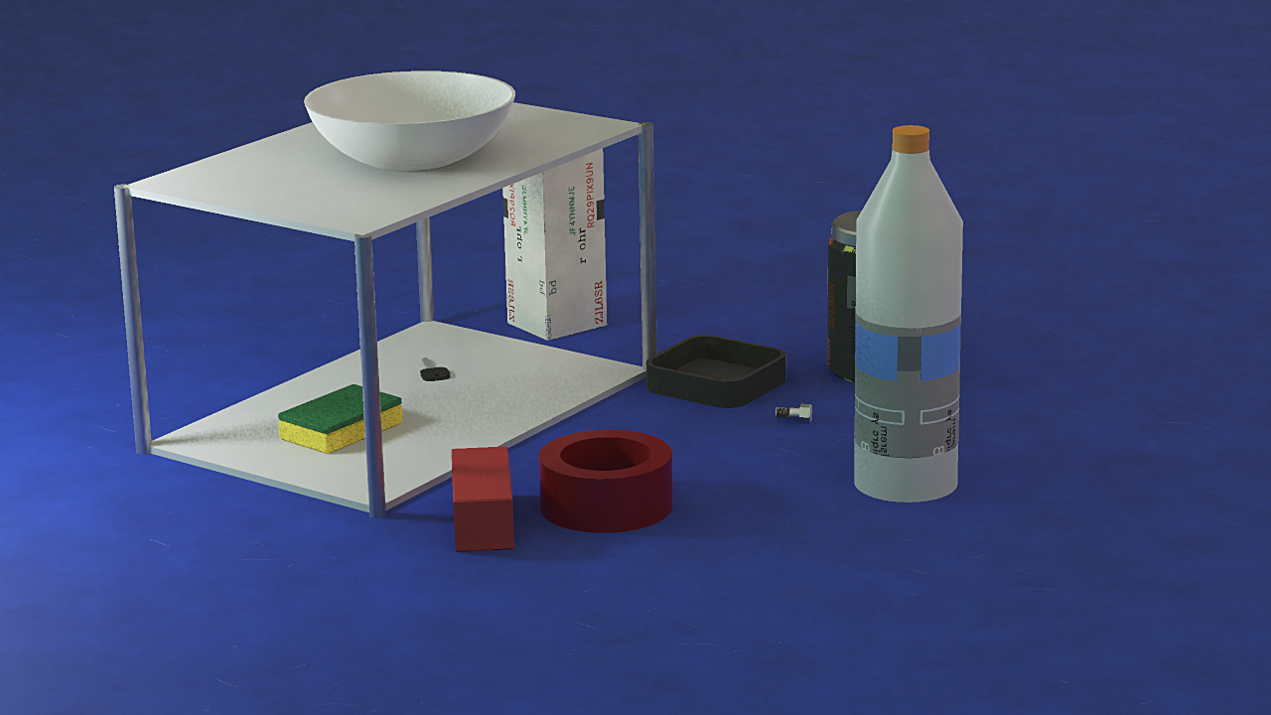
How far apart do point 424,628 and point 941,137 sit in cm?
147.9

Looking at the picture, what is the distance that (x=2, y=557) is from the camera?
2.318 meters

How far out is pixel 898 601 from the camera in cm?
220.7

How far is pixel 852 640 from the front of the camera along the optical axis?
2.143m

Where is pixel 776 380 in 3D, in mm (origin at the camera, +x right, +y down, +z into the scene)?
(132, 22, 2658)

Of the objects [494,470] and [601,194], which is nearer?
[494,470]

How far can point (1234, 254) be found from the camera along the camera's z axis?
3.013 metres

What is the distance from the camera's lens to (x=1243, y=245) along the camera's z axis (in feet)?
9.978

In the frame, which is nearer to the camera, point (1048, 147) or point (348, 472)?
point (348, 472)

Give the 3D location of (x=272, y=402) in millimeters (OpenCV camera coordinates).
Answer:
(-335, 42, 2627)

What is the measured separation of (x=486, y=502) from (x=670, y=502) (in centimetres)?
17.0

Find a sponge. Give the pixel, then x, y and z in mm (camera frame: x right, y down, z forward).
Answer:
(335, 419), at (-265, 55, 2512)

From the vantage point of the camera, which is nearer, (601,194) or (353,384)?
(353,384)

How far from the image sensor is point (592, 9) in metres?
4.168

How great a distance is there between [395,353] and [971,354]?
55.5cm

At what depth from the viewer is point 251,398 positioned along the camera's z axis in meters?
2.638

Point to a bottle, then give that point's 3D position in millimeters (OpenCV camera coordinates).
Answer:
[908,330], at (224, -22, 2341)

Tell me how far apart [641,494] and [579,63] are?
1607 millimetres

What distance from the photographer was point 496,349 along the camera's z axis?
9.037 ft
